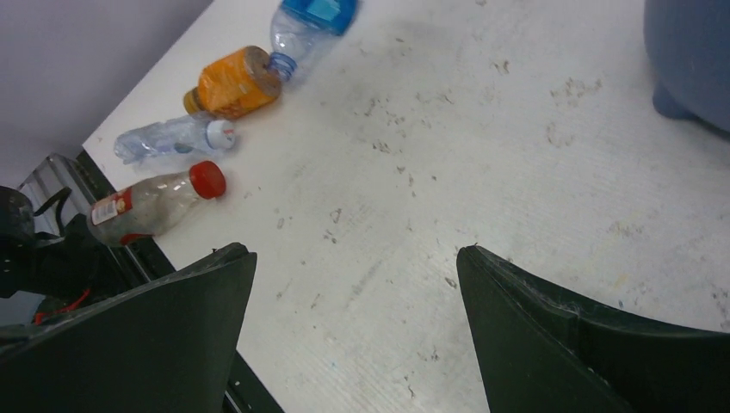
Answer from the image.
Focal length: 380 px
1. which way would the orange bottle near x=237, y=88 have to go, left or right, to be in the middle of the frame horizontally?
right
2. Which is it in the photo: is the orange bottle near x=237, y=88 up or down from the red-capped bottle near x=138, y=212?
up
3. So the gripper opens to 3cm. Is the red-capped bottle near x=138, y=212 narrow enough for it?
nope
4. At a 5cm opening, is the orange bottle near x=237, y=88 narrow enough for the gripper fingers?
nope
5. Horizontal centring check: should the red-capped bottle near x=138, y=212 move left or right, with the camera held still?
right
